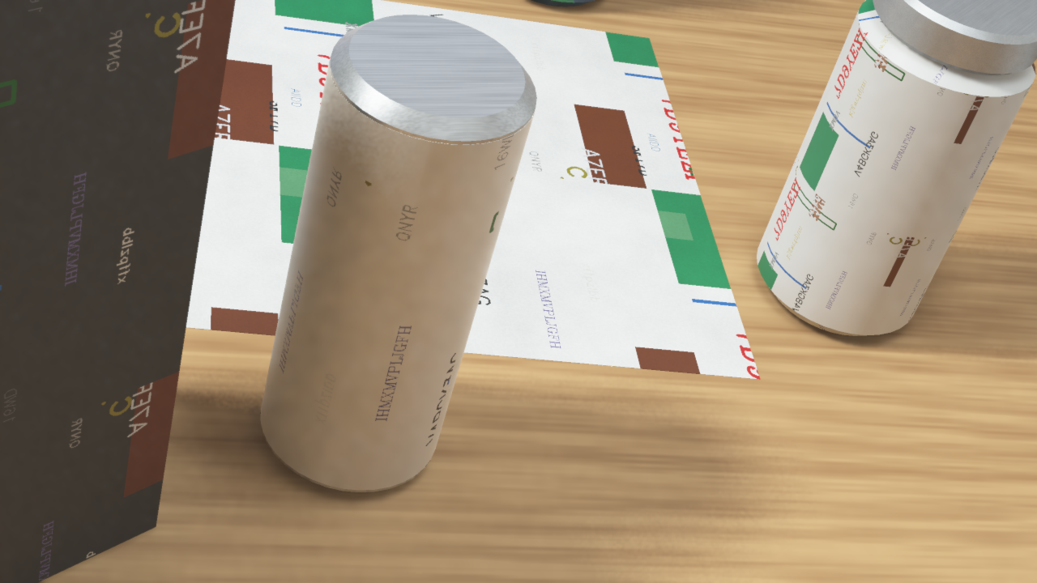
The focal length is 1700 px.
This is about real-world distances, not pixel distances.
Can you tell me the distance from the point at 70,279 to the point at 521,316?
217 mm

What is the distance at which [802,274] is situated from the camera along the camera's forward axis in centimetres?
58.8

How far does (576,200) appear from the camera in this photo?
626 millimetres

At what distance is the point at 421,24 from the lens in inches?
17.18

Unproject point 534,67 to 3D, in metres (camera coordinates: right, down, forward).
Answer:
(0.006, -0.091, 0.689)

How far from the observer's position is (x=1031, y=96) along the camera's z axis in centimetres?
77.1

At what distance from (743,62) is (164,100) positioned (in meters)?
0.413

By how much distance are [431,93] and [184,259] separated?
2.83 inches

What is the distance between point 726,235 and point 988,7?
5.47 inches

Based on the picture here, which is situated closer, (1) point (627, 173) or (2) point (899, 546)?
(2) point (899, 546)

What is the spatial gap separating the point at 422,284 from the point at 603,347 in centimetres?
14.1

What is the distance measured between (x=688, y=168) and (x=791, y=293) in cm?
8.6

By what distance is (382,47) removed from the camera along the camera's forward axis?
16.69 inches

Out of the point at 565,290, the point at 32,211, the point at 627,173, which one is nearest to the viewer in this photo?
the point at 32,211

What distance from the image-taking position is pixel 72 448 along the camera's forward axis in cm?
41.5

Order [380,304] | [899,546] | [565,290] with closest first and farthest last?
[380,304] < [899,546] < [565,290]

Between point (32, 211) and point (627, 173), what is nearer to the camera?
point (32, 211)

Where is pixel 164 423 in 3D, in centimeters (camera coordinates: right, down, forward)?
(-9.1, 3.4, 43.6)

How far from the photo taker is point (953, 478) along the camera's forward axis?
21.98 inches

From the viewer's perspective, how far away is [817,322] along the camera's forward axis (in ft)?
1.949

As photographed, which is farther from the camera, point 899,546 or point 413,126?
point 899,546

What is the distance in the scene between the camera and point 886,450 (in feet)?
1.840

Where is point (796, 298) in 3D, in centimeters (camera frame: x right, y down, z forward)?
(9.7, 0.2, 59.4)
